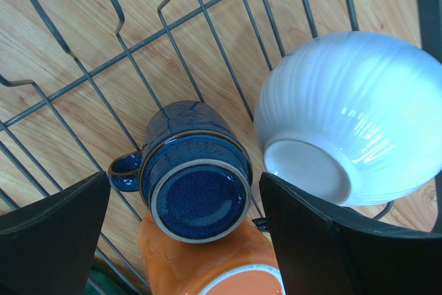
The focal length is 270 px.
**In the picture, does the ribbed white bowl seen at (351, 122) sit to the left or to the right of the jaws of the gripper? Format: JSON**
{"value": "right"}

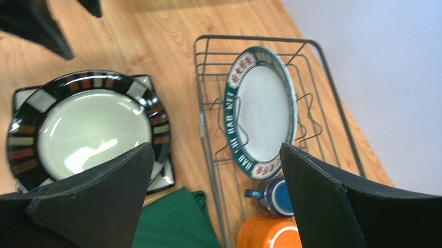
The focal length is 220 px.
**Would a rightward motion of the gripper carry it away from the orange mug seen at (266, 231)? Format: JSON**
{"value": false}

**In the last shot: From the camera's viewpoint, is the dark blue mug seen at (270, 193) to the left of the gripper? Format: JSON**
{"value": false}

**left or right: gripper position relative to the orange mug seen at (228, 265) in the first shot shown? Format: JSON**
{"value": "left"}

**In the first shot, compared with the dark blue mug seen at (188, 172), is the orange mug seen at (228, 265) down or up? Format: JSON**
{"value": "down"}

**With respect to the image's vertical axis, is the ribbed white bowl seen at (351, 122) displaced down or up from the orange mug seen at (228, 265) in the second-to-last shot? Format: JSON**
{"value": "up"}

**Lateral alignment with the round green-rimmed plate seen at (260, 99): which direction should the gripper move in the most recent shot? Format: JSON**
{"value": "right"}

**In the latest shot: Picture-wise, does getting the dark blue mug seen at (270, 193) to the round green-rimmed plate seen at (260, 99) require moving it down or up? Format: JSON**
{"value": "up"}

